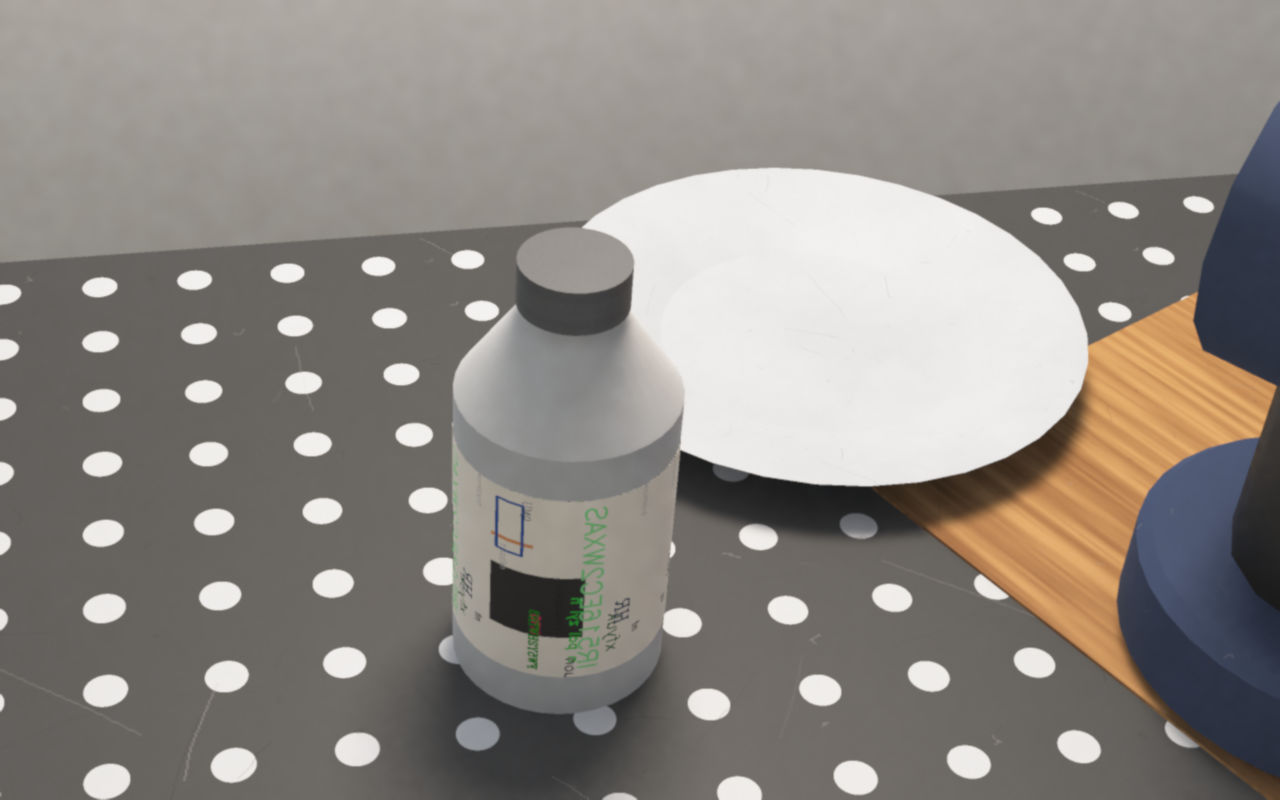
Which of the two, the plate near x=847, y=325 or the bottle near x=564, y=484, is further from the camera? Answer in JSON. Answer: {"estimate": "plate"}
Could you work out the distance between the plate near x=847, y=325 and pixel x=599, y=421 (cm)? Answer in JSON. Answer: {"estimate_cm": 22.6}
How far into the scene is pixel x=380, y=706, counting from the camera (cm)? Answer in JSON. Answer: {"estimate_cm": 54.5}
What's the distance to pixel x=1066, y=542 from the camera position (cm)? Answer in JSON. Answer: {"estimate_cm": 61.6}
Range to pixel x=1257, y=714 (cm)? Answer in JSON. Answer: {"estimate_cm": 53.0}
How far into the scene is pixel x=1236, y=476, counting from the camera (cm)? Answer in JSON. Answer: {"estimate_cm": 59.2}
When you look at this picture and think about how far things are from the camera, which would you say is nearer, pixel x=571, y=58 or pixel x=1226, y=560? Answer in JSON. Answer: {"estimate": "pixel x=1226, y=560"}
